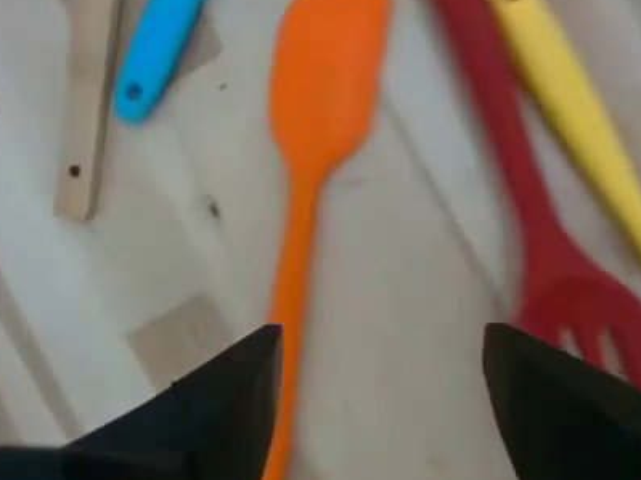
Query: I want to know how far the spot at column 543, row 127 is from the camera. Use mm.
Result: 182mm
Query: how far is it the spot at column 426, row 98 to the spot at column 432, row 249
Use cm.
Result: 5.5cm
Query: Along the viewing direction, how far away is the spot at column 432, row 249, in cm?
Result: 19.0cm
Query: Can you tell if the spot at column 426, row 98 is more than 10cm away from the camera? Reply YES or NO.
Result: YES
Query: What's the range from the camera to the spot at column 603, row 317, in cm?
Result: 17.3cm
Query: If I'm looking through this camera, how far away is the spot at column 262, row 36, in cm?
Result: 19.4cm
